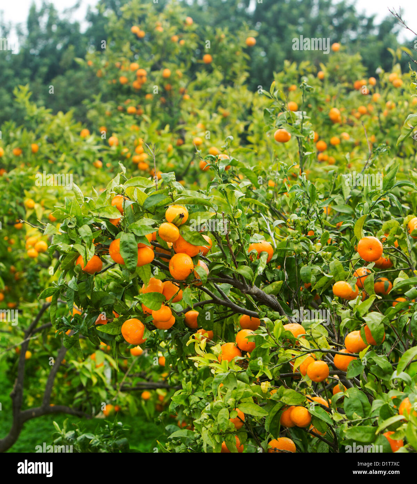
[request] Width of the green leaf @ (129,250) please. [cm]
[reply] 3.5 cm.
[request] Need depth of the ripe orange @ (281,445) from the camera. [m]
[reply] 1.514 m.
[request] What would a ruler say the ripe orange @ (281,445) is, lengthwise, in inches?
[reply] 2.5 in.
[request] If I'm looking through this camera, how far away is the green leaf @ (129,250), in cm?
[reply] 133.4 cm.
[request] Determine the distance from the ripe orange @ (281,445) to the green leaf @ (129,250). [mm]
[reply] 586 mm.
